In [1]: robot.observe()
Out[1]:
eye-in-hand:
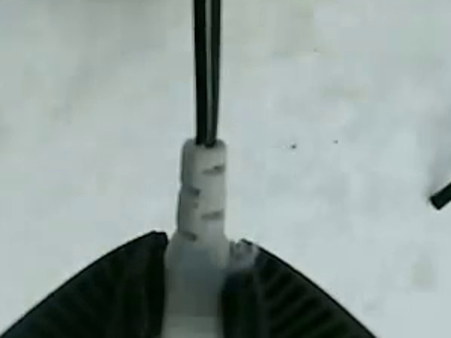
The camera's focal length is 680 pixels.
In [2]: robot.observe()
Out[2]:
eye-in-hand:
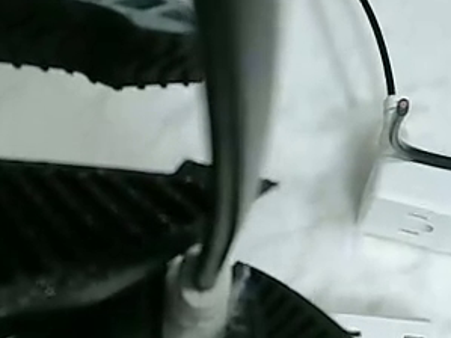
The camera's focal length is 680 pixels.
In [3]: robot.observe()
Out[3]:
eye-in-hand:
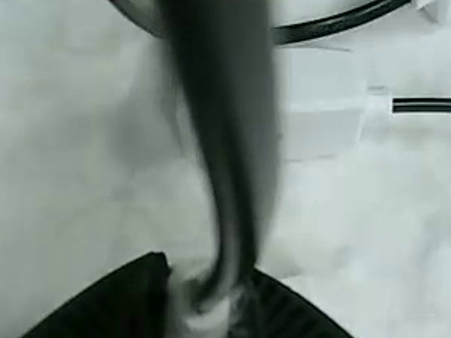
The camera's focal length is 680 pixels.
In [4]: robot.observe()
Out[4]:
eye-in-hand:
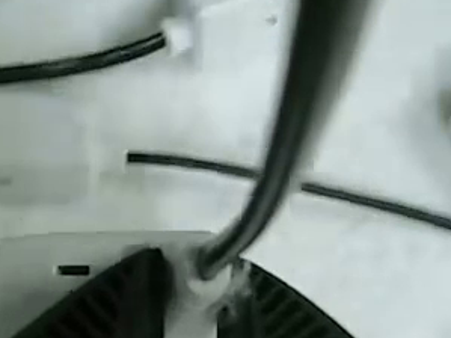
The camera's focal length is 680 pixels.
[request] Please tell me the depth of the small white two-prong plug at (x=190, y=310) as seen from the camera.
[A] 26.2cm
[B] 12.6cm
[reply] [B] 12.6cm
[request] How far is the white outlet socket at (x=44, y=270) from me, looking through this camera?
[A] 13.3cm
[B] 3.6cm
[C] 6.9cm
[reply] [A] 13.3cm
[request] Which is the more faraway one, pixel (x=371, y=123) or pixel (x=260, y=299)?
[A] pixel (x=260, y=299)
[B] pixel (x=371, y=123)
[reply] [B] pixel (x=371, y=123)
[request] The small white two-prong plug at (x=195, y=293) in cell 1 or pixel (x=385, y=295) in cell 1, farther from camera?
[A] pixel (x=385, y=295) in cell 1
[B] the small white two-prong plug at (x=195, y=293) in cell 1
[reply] [A] pixel (x=385, y=295) in cell 1
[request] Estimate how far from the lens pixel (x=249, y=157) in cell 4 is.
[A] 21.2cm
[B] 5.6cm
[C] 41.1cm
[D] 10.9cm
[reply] [A] 21.2cm
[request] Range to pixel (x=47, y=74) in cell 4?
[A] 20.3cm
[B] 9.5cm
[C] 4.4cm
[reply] [A] 20.3cm
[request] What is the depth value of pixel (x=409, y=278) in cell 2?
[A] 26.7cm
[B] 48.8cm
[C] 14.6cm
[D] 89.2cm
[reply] [A] 26.7cm
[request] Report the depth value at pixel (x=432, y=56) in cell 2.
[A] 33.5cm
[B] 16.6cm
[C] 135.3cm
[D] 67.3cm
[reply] [A] 33.5cm
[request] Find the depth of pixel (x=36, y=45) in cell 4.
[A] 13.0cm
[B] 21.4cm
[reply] [B] 21.4cm
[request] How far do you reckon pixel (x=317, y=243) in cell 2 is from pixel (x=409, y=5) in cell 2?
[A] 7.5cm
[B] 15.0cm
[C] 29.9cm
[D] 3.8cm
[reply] [B] 15.0cm
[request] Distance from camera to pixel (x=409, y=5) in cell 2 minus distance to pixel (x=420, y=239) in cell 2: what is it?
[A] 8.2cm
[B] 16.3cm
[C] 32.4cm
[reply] [A] 8.2cm
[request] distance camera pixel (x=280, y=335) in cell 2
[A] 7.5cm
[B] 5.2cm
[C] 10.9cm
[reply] [C] 10.9cm
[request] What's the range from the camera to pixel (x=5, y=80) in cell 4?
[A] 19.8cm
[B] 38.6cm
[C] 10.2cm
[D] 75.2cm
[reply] [A] 19.8cm
